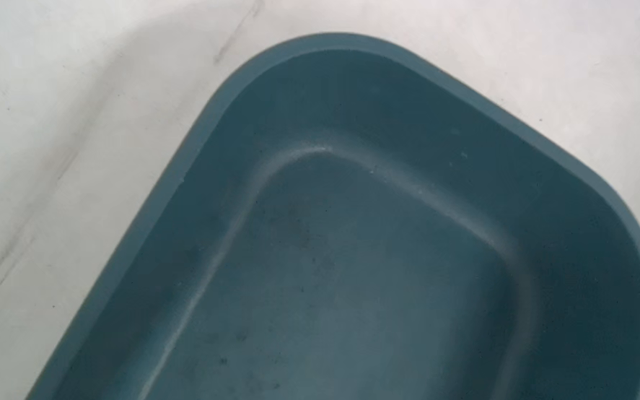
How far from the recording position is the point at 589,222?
6.43 inches

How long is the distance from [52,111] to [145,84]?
0.115 ft

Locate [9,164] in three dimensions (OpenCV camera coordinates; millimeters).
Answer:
(-113, -12, 190)

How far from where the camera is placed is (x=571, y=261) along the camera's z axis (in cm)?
17.6

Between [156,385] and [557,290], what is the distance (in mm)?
157

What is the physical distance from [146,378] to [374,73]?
5.18 inches

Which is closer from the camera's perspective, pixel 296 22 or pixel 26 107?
pixel 26 107

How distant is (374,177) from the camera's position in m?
0.207

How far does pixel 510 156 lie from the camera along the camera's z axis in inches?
6.53

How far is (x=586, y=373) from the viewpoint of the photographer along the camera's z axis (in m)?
0.164

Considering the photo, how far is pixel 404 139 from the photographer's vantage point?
19.1 centimetres

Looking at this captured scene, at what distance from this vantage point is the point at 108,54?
0.201 meters

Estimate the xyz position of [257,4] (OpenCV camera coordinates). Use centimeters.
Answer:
(-2.5, -7.8, 21.4)

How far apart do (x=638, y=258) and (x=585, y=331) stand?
3.3cm

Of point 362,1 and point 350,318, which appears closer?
point 350,318

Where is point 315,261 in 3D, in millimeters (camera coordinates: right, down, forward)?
(0, 24, 198)

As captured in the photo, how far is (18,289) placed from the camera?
0.183 meters

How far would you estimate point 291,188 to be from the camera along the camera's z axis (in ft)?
0.659

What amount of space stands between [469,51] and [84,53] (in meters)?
0.165

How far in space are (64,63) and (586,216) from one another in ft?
0.665
